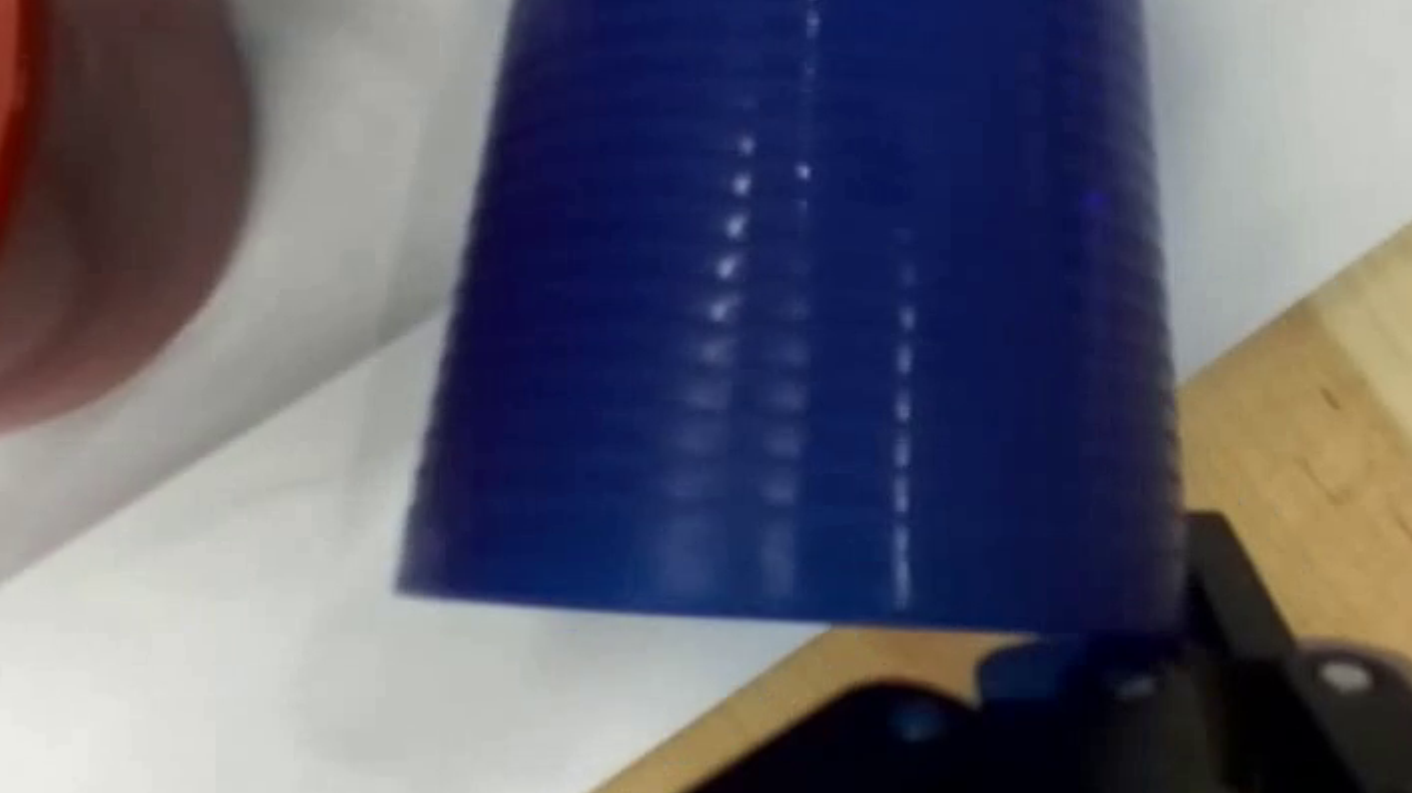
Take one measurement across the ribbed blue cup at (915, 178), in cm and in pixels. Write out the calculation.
Physical size ≈ 6.4 cm
Edge pixels: (488, 159), (1155, 189)
Size in pixels = √((1155 − 488)² + (189 − 159)²) = 668 px
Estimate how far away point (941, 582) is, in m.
0.116
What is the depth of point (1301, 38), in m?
0.214
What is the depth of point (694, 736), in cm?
21.2
